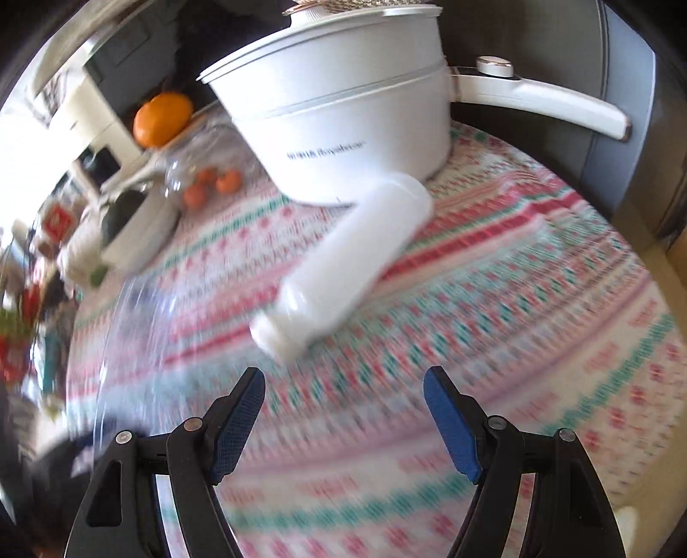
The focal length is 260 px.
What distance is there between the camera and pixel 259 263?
251 millimetres

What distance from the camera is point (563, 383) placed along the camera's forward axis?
0.13m

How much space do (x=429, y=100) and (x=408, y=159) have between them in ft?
0.19

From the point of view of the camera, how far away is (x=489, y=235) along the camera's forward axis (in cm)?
19.3

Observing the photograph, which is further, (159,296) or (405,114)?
(159,296)

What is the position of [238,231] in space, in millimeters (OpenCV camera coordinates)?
(-126, -83, 287)

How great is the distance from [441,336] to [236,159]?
324mm

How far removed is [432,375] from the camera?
0.343 feet

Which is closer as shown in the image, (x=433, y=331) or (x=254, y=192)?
(x=433, y=331)

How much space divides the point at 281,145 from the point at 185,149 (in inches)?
7.08

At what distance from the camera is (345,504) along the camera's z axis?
13.4 centimetres

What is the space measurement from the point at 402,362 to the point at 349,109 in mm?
179

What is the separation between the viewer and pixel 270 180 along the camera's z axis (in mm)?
321

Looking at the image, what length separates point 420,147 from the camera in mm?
196

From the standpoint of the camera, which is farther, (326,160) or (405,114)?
(326,160)

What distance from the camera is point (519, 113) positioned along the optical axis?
0.28 metres

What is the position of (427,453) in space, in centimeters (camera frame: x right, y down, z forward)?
(5.0, 9.3, 13.8)
